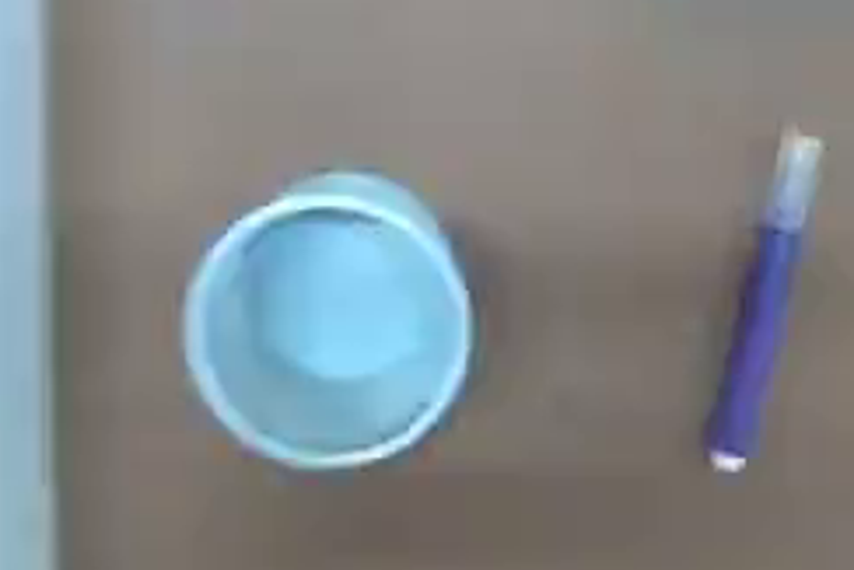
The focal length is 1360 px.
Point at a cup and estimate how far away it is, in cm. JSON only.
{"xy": [330, 330], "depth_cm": 51.7}
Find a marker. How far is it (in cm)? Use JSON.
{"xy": [761, 323], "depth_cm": 51.7}
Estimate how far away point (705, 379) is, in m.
0.533
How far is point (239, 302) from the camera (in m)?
0.496
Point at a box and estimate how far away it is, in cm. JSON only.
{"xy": [8, 180], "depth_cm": 45.4}
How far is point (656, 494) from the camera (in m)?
0.543
